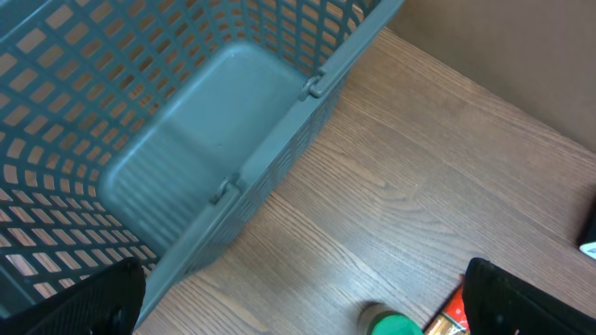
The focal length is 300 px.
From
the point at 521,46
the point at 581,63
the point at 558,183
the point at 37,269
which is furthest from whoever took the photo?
the point at 558,183

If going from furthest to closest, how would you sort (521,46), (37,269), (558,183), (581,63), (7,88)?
(558,183) → (521,46) → (581,63) → (7,88) → (37,269)

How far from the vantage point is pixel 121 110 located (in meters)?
0.422

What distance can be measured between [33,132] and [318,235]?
0.376 m

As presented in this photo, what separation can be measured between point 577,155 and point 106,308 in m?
0.659

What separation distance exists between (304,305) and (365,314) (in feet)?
0.289

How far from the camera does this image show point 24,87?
28.8cm

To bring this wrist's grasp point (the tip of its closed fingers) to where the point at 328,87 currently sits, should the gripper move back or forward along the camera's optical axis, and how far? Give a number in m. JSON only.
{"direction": "forward", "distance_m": 0.138}

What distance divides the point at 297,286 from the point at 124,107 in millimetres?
359

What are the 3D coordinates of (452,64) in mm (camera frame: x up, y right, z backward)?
(187, 274, -541)

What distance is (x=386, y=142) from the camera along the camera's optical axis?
0.507 meters

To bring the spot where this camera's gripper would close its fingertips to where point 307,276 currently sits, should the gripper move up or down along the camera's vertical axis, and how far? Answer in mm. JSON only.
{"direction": "down", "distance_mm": 128}

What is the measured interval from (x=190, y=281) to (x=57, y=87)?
0.999 feet

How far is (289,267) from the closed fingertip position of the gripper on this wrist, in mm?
379

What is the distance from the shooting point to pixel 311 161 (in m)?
0.501

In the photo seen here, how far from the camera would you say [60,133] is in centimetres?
35.4

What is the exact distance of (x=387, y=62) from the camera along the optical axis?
55.1 centimetres

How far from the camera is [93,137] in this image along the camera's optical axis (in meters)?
0.405

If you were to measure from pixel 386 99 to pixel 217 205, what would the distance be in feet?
1.349

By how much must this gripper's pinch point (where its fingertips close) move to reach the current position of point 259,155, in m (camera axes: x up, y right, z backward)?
(0.043, -0.028, -0.123)

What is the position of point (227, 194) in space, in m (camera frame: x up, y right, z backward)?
(-0.018, -0.050, -0.211)

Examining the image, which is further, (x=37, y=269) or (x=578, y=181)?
(x=578, y=181)

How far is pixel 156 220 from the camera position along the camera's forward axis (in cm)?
46.3

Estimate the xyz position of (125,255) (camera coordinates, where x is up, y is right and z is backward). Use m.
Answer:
(-0.106, -0.213, -0.366)

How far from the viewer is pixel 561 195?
0.476 m

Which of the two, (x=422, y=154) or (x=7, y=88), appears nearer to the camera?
(x=7, y=88)

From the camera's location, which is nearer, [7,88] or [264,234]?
[7,88]
